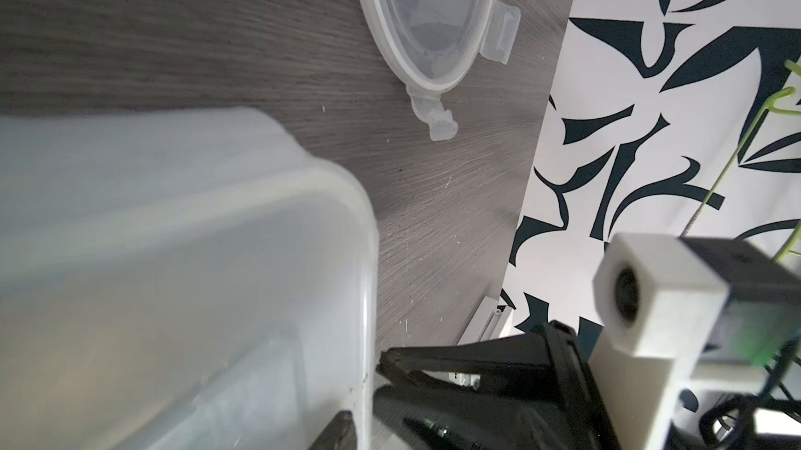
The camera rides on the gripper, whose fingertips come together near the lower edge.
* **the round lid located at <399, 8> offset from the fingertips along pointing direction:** 5.1 in
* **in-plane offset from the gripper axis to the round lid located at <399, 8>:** Left by 0.5 in, up by 4.8 in
